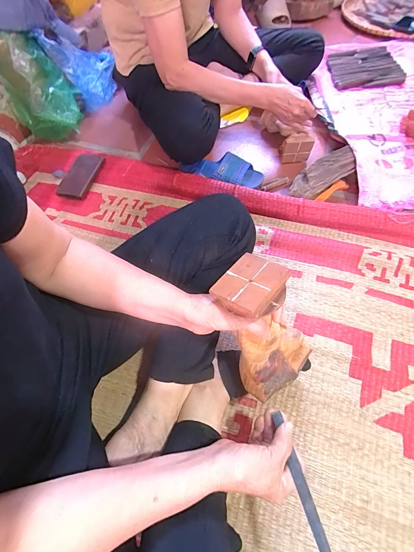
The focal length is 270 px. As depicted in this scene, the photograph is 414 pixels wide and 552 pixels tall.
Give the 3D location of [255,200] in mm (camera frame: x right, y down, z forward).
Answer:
(112, -177, 634)

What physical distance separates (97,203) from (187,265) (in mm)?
434

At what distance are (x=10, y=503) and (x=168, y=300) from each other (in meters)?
0.245

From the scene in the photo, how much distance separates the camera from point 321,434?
436mm

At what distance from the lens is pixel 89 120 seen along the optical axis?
86.3cm

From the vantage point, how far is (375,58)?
2.986ft

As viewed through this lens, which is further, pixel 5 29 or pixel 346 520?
pixel 5 29

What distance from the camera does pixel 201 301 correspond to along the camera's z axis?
0.350m

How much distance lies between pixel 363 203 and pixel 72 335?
0.645m

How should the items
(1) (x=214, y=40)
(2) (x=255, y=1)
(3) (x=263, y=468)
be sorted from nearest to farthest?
(3) (x=263, y=468)
(1) (x=214, y=40)
(2) (x=255, y=1)

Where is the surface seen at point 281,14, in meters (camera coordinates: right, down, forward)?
(0.289, -1.017, 1.057)

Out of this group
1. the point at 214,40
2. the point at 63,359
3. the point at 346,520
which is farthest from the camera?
the point at 214,40

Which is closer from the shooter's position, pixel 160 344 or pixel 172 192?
pixel 160 344

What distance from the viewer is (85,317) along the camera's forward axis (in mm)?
403

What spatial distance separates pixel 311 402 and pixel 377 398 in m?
0.107

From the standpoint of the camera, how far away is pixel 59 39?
27.15 inches

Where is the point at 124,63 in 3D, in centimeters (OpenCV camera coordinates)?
(-22.6, -58.1, 74.3)

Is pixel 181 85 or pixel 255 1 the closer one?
pixel 181 85

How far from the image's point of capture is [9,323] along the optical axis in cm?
23.1

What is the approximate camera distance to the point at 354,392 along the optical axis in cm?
45.8

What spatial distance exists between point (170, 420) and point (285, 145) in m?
0.646

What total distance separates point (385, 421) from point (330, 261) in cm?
30.2

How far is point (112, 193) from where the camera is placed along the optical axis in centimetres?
70.6
